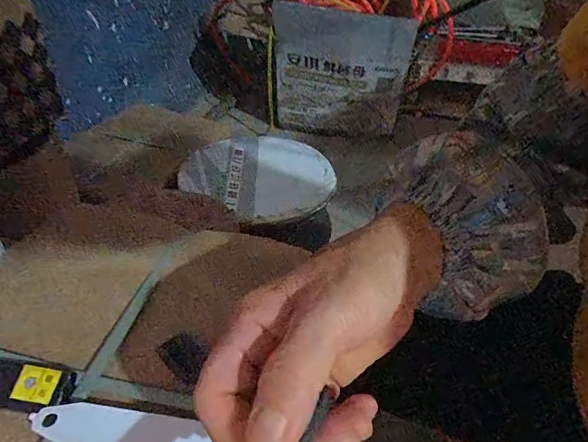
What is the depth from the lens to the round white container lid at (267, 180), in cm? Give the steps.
Edge pixels: (177, 180), (337, 180)
Actual size parallel to the image plane ≈ 28.1 cm
Apparent size = 337 − 177 = 160 px
Focal length ≈ 430 px
Depth = focal length × actual size / apparent size = 430 × 28.1 / 160 = 75.5 cm
